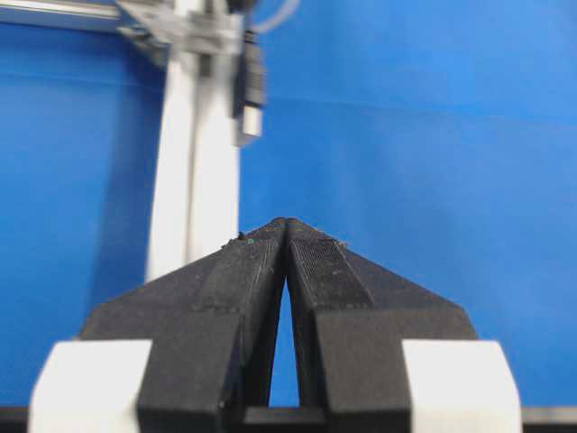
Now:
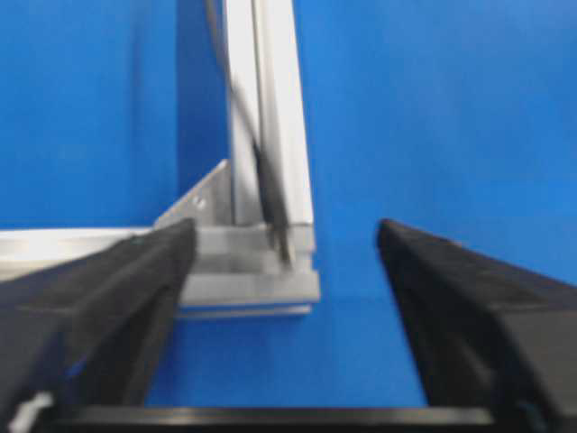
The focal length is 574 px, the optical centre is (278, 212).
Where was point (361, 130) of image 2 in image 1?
out of view
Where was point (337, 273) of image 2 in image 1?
out of view
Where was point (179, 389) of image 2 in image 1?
out of view
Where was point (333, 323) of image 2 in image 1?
out of view
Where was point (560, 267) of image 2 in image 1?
out of view
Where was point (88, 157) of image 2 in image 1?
out of view
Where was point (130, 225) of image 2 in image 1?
out of view
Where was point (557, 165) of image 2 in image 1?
out of view
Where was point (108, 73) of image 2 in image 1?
out of view
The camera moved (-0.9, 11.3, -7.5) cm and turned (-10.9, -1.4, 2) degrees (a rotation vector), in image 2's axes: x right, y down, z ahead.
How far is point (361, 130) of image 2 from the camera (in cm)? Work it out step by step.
Match in image 1: out of view, so can't triangulate
Estimated depth ≈ 26.6 cm
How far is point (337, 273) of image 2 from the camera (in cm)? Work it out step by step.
Match in image 1: out of view, so can't triangulate
Estimated depth ≈ 23.7 cm
